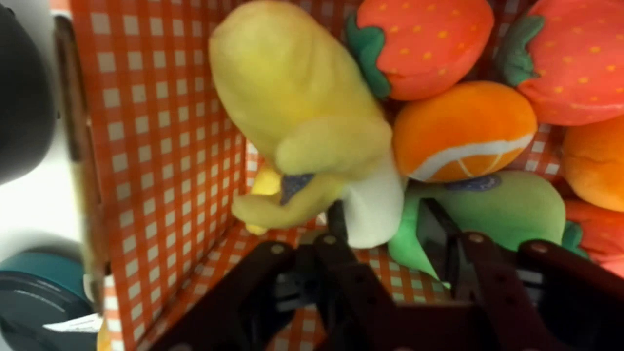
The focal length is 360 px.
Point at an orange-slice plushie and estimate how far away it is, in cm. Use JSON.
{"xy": [464, 130], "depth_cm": 13.7}
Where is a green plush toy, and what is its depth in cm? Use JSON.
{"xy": [503, 205], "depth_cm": 15.2}
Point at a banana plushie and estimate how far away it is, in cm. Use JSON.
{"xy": [302, 106], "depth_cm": 12.3}
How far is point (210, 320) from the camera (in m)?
0.09
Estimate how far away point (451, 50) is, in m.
0.13
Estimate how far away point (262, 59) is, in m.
0.12
